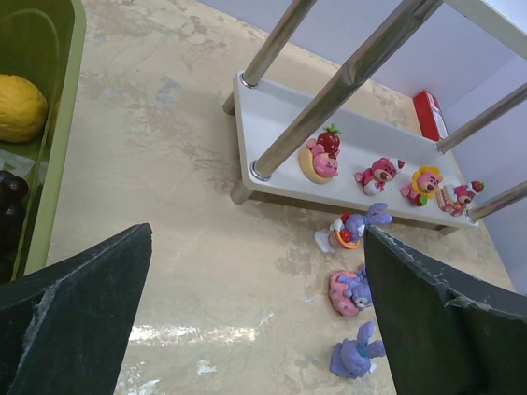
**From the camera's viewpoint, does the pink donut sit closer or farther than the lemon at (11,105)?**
Farther.

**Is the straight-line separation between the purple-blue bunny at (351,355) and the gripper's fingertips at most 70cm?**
Yep.

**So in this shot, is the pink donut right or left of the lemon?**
Right.

